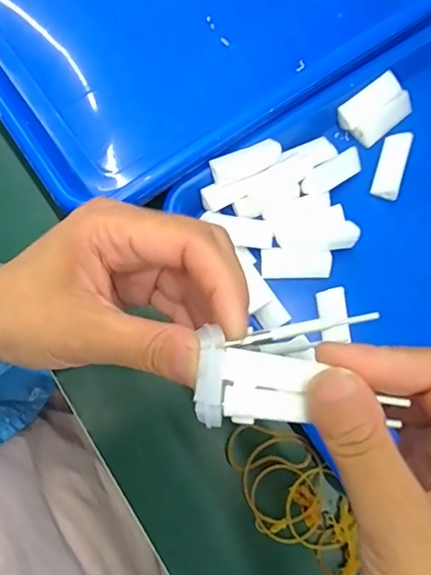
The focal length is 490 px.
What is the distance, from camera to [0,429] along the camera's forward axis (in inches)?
11.16

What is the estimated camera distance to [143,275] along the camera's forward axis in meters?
0.220

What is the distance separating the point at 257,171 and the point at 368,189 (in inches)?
3.28

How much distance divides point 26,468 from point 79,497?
5.2cm

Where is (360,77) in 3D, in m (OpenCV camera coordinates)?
(0.102, -0.147, 0.340)

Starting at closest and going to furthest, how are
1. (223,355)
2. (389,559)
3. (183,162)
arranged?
(389,559), (223,355), (183,162)

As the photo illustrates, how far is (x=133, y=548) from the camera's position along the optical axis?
342 mm

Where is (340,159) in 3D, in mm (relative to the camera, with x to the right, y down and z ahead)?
(85, -87, 331)

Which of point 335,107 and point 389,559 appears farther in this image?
point 335,107

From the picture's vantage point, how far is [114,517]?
1.132 feet

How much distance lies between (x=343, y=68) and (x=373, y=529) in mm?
293

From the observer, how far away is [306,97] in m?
0.332

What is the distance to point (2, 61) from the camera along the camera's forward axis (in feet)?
1.147

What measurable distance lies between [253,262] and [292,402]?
0.554ft

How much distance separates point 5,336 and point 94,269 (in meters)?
0.043

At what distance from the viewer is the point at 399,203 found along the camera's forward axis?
34.6 centimetres

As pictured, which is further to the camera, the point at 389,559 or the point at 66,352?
the point at 66,352

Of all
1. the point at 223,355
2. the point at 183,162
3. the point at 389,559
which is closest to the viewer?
the point at 389,559

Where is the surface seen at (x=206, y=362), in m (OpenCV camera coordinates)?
(-0.003, 0.027, 0.174)

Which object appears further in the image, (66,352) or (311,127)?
(311,127)

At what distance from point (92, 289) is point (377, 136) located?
0.836ft

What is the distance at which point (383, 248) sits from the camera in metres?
0.337

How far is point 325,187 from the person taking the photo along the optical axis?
1.071ft
